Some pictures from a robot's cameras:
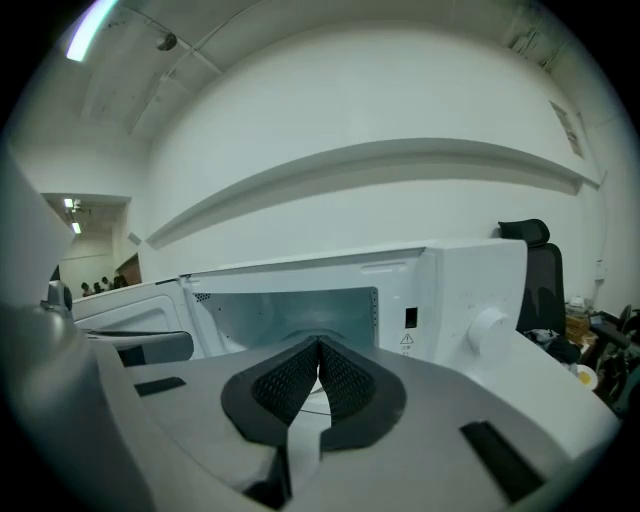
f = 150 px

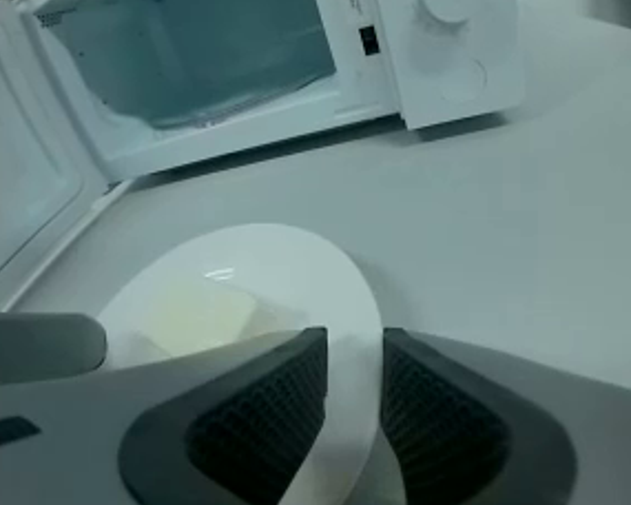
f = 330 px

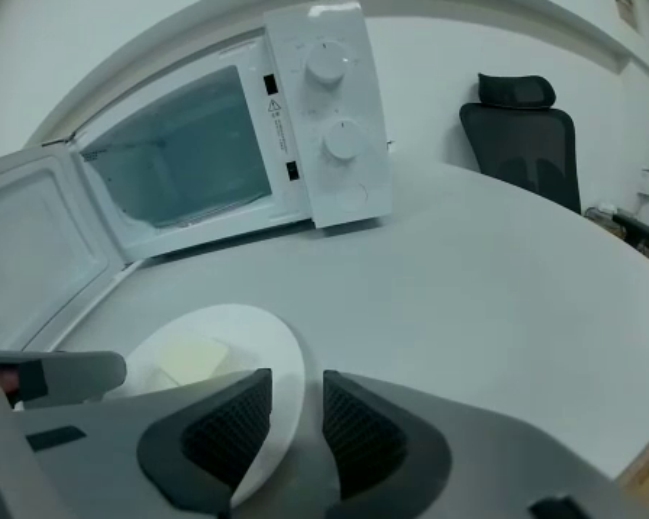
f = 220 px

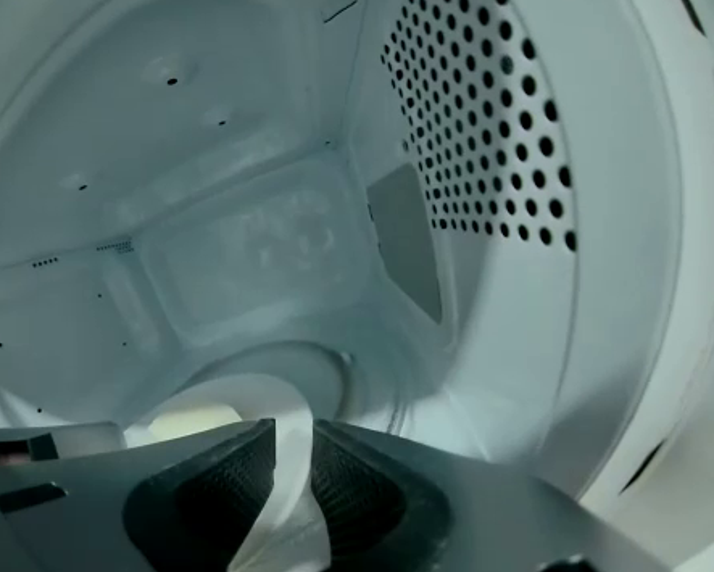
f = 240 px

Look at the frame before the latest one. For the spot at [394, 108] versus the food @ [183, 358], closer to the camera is the food @ [183, 358].
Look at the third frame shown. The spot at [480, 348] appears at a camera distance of 11.8 cm.
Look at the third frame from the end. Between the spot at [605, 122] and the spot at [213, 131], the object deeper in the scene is the spot at [213, 131].
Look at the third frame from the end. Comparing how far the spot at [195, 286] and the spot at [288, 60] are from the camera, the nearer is the spot at [195, 286].
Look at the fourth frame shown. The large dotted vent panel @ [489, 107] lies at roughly 4.2 cm from the camera.
